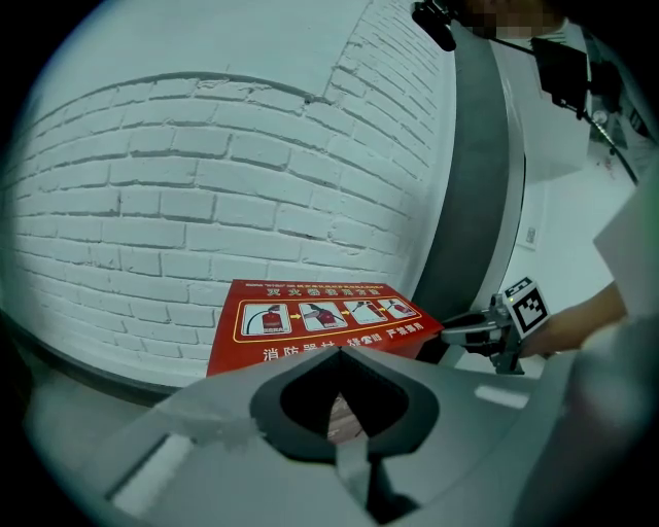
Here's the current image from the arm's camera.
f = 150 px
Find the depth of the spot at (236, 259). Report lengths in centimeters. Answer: 29.7
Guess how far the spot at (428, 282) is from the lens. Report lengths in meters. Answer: 0.472
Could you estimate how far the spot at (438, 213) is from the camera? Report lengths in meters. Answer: 0.443
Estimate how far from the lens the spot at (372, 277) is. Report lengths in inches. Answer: 18.0
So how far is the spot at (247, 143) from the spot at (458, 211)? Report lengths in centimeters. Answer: 57.9
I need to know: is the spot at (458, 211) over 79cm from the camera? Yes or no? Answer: no
